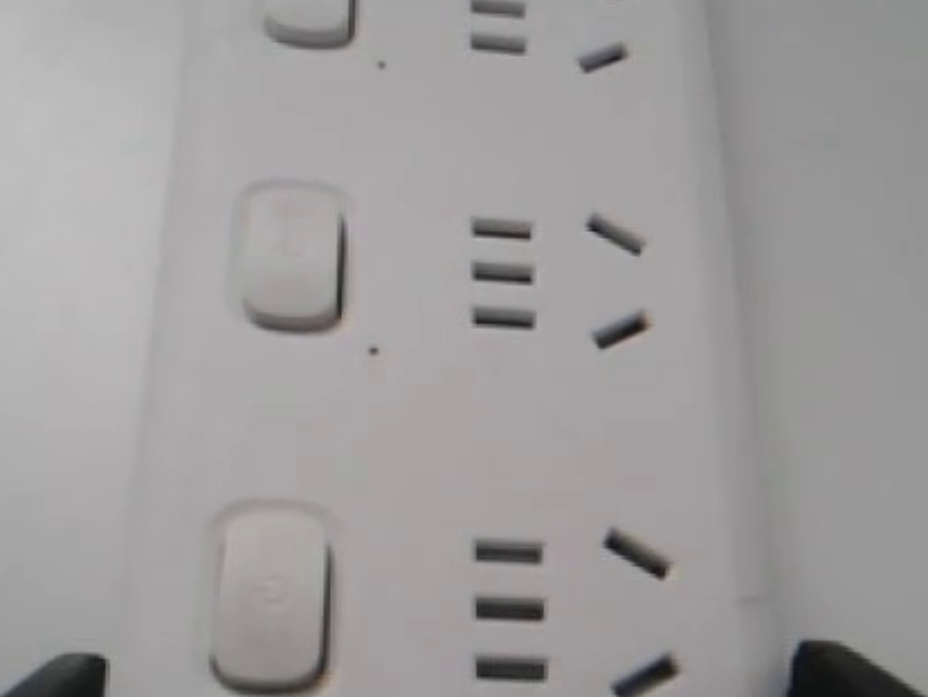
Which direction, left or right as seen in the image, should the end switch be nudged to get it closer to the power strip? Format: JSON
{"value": "right"}
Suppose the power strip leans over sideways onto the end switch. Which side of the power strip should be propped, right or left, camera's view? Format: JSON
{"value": "left"}
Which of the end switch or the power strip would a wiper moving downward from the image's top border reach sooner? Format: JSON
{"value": "the power strip"}
